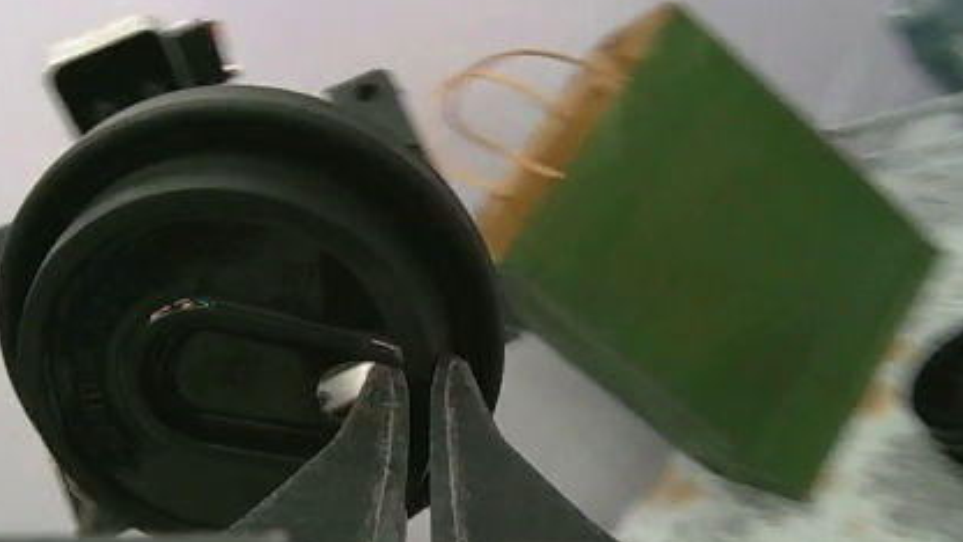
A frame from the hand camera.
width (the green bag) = 0.285 m
